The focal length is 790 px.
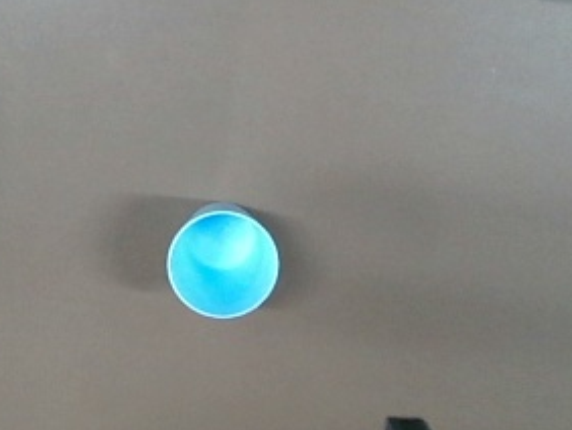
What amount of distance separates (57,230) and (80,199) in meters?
0.031

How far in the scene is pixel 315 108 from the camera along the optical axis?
61.7 cm

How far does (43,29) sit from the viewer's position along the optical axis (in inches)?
22.81

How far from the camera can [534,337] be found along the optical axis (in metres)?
0.679

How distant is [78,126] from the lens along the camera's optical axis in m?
0.599

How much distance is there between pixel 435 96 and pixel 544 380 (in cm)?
25.7

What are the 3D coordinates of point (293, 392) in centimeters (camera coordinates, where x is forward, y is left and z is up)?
(66.7, -0.4, -14.6)

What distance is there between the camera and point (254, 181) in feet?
2.048

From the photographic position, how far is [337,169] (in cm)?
62.9

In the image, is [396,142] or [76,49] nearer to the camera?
[76,49]

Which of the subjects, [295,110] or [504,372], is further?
[504,372]

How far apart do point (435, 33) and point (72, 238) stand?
327 mm

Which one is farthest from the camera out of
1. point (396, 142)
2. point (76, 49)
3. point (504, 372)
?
point (504, 372)

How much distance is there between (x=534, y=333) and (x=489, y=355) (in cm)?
4.1

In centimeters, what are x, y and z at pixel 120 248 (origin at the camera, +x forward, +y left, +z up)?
(62.4, 13.3, -2.6)

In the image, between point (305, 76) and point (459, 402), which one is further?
point (459, 402)

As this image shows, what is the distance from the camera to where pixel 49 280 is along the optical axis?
2.043ft

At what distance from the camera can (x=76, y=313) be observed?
0.631 m

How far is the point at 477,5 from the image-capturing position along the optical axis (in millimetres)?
613

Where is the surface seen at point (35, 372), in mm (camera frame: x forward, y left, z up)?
(638, 207, -129)

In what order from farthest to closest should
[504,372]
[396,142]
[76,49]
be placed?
[504,372]
[396,142]
[76,49]

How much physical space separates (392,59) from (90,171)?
9.90 inches

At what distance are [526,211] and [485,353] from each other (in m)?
0.123
